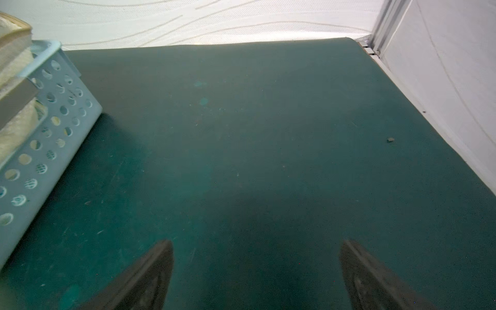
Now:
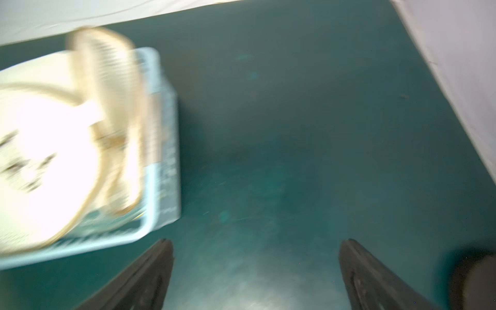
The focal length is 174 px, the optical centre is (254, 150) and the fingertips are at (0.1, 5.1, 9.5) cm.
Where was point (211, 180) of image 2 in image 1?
[86, 225]
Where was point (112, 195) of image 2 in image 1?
out of view
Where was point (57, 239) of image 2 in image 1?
out of view
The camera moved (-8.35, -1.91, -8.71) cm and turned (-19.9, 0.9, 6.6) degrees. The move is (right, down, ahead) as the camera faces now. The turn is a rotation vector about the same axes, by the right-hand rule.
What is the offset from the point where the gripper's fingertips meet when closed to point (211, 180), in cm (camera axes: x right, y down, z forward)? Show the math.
Same point in image 1: (86, 225)
Lens distortion: small
Without the rotation = (86, 225) rotated by (19.9, -0.9, -6.6) degrees = (103, 178)
Shift in x = 103 - 211 = -108 px
Pixels from centre = 103 - 254 = -151 px
Depth = (focal length * move right - pixels from centre * move ahead) / shift = (174 * (-8.35) - (-151) * (-8.71)) / (-108) = (-1452.9 - 1315.21) / (-108) = -2768.11 / (-108) = 25.6 cm
Right of the camera ~ -6.3 cm
Down from the camera ~ 4.1 cm
Offset = (right, down, depth) - fingertips = (-6.3, 4.1, 25.6) - (0.1, 5.1, 9.5) = (-6.4, -1.0, 16.1) cm
Between the fingers? no
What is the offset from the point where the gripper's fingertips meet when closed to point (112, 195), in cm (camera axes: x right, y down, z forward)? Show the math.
Same point in image 1: out of view, so can't triangulate
Estimated depth ~ 19.2 cm
Right of the camera ~ -15.7 cm
Down from the camera ~ 4.6 cm
Offset = (right, down, depth) - fingertips = (-15.7, 4.6, 19.2) - (0.1, 5.1, 9.5) = (-15.8, -0.5, 9.7) cm
Between the fingers? no
